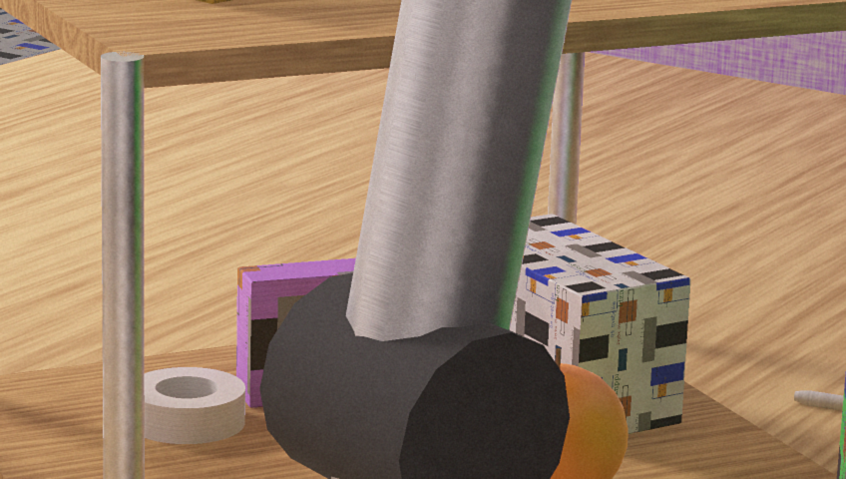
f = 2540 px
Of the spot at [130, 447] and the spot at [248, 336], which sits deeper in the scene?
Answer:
The spot at [248, 336]
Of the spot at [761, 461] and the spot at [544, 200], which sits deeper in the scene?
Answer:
The spot at [544, 200]
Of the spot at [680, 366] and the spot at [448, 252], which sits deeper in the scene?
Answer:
The spot at [680, 366]
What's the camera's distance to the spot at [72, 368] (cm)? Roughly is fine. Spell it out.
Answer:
One hundred thirty-six centimetres
